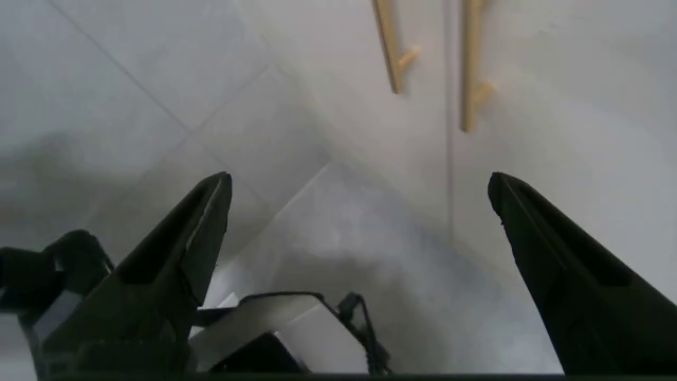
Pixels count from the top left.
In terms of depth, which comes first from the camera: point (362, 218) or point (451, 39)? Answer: Point (451, 39)
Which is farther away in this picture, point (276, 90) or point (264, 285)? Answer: Point (264, 285)
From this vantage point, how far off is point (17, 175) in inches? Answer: Approx. 20.6 inches
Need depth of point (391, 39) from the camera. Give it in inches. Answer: Approx. 11.6 inches
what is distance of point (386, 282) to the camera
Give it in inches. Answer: Approx. 32.0 inches
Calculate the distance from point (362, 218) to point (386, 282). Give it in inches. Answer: Approx. 6.9 inches
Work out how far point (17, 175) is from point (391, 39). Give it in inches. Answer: Approx. 23.3 inches
